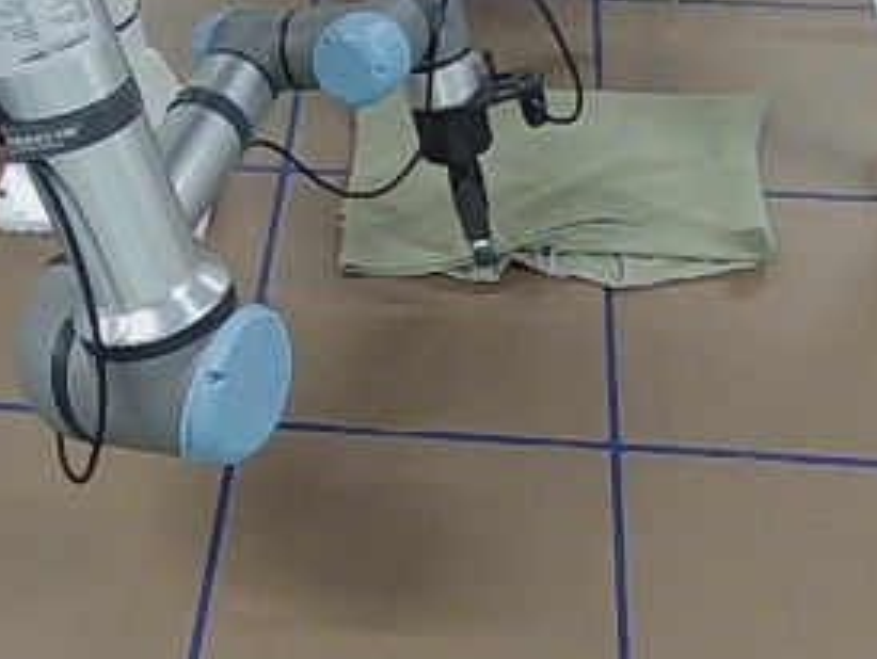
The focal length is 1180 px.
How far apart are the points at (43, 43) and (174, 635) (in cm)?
59.4
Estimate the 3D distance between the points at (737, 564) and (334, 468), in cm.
41.4
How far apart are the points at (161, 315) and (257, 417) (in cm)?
10.8
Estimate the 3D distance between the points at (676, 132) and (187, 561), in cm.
84.8
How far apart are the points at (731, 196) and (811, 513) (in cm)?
45.6
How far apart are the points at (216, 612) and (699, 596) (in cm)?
46.3
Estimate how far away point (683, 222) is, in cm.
141.8
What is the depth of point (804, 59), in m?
1.62
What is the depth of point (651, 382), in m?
1.29
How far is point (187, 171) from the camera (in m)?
1.02
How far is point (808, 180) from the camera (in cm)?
147.4
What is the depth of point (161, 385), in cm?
81.5
